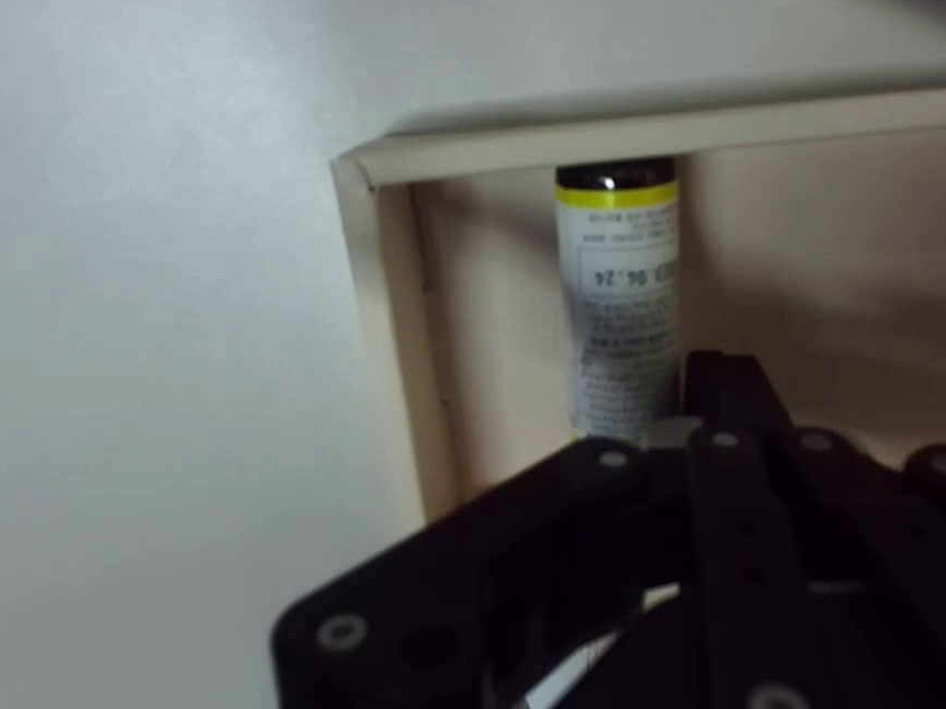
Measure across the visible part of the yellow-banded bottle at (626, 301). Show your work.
Real span ≈ 2.2 cm
Edges: (564, 301), (677, 301)
Span in the image = 677 - 564 = 113 px
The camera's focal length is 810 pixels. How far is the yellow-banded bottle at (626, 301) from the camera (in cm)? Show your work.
Depth = focal length × real span / span in the image = 810 × 2.2 / 113 = 15.8 cm
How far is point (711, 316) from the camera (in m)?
0.182
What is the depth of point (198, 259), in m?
0.180
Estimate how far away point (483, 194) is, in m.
0.171
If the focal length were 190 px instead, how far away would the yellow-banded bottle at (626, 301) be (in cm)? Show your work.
Depth = focal length × real span / span in the image = 190 × 2.2 / 113 = 3.7 cm
